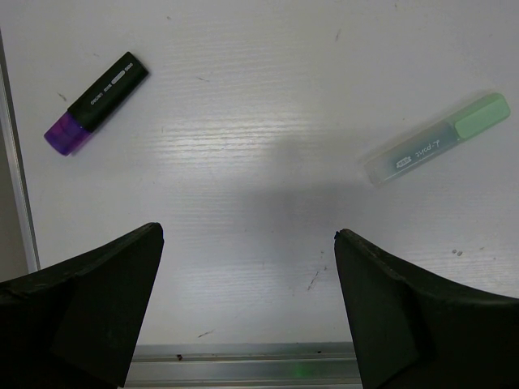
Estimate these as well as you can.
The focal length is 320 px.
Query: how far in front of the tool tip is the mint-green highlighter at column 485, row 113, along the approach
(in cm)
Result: Approximately 12.7 cm.
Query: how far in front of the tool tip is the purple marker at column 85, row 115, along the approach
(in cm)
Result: Approximately 13.9 cm.
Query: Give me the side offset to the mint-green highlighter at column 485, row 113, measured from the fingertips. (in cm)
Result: 18.2 cm right.
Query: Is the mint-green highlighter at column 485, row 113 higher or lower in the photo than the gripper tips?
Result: Higher.
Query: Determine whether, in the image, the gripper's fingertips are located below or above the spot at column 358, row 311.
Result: Above.
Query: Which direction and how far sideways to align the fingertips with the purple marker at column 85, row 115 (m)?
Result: 0.141 m left.
